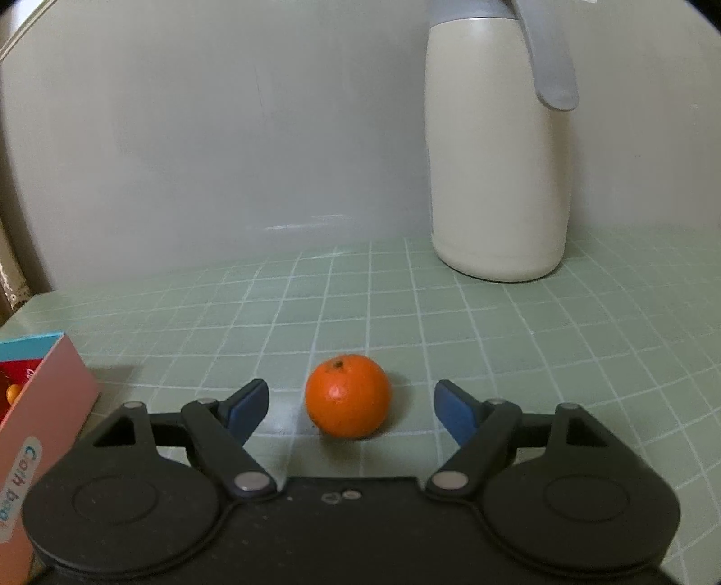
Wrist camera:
What's the z-distance of the spot at (416, 354) from the camera? Reply in plain English. -> 201 millimeters or so.
I'd like the distance from the camera to the spot at (226, 350). Reply in plain English. -> About 228 millimeters.
Q: distance between the spot at (365, 202) and the spot at (379, 108)? Reply in plain English. -> Around 106 millimeters.
Which is closer: the spot at (365, 202), the spot at (379, 108)? Reply in plain English. -> Closer: the spot at (379, 108)
What is the depth value of the spot at (405, 110)? Reply in plain English. -> 296 millimeters from the camera.
Is the spot at (283, 244) less than 250 millimeters out from the lens? -> no
